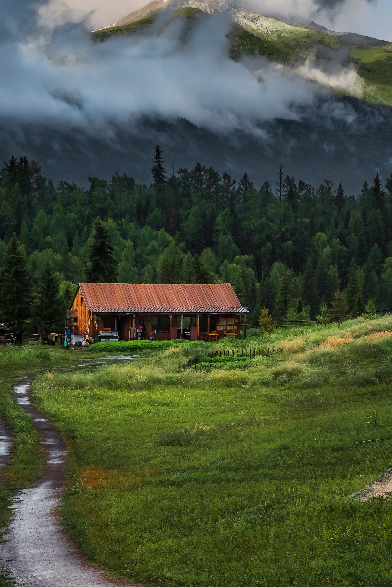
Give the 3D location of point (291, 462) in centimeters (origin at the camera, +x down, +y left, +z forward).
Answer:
(483, -271, 2001)

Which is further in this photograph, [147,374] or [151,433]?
[147,374]

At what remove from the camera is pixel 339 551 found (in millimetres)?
12441

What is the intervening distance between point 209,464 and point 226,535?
6720 mm

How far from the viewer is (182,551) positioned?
13732 millimetres

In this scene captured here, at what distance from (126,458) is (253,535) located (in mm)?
10378

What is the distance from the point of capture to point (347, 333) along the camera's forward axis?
195 feet

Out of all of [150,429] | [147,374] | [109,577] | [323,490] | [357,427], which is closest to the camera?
[109,577]

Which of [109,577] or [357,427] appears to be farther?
[357,427]

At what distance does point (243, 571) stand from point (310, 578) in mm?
1278

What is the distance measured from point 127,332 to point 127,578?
6650 centimetres

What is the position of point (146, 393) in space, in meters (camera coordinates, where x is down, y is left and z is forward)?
(5.63, 2.77, 39.39)

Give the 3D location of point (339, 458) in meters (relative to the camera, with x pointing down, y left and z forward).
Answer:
(4.65, -4.00, 19.80)

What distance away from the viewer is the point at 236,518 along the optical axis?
1530 cm

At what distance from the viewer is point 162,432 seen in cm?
2700

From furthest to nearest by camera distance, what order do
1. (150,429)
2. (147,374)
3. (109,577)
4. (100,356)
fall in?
(100,356) → (147,374) → (150,429) → (109,577)

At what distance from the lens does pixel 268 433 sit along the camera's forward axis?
25.2 m

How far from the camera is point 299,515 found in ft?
48.4

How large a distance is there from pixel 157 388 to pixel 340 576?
100ft

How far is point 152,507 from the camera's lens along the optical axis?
17135 millimetres

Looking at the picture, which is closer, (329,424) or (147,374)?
(329,424)

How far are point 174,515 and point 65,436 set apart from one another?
14175 millimetres

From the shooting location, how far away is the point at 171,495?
18099 mm
